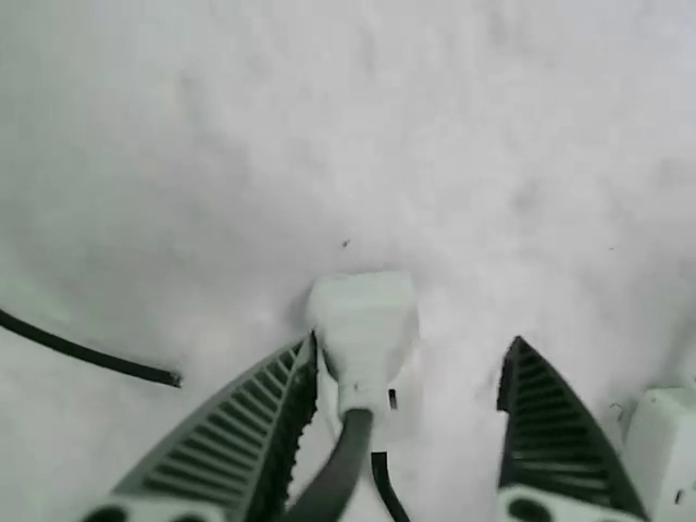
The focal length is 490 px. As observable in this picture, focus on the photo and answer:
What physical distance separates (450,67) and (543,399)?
0.080 metres

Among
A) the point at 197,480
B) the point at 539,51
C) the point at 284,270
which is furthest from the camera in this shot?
the point at 284,270

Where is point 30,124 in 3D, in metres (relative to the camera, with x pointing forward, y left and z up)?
(0.131, 0.085, 0.037)

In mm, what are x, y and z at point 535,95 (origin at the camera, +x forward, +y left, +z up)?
(124, -47, 43)

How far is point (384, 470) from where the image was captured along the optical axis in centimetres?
17.3

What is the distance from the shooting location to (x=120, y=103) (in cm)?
12.8

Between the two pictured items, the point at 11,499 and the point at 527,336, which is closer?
the point at 527,336

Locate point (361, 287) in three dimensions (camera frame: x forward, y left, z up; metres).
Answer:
(0.131, -0.003, -0.006)

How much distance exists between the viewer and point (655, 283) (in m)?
0.144

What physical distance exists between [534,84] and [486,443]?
11.7 cm

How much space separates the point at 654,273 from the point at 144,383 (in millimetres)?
163

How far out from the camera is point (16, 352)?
0.162 metres

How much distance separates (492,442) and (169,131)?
0.143m

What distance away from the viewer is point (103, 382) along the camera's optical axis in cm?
16.6

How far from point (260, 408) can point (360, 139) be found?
0.238 ft

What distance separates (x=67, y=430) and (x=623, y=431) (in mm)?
193

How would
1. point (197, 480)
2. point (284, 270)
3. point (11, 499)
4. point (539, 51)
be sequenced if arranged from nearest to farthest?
point (197, 480), point (539, 51), point (284, 270), point (11, 499)

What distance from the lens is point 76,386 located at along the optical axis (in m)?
0.167

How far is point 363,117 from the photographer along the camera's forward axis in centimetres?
12.8

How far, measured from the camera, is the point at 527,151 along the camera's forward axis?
13.0cm

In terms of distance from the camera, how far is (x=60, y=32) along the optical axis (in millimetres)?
122

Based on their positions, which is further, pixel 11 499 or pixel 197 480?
pixel 11 499
